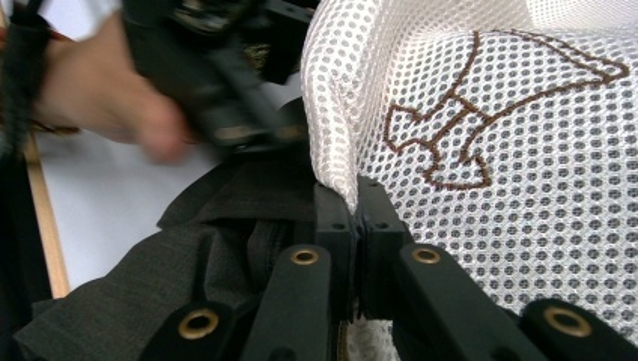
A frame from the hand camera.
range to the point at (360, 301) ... 8.2 centimetres
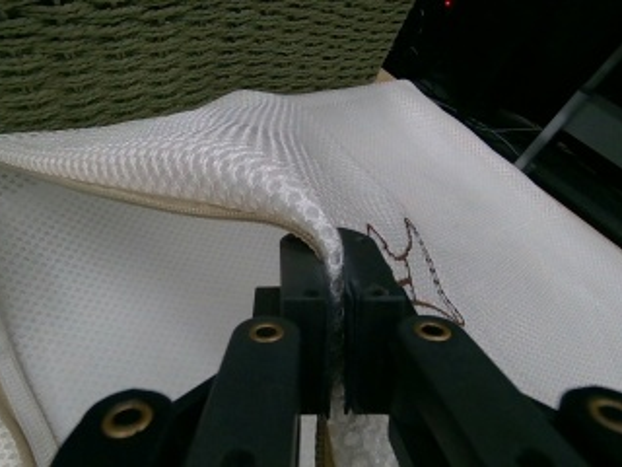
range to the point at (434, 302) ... 27.7 centimetres
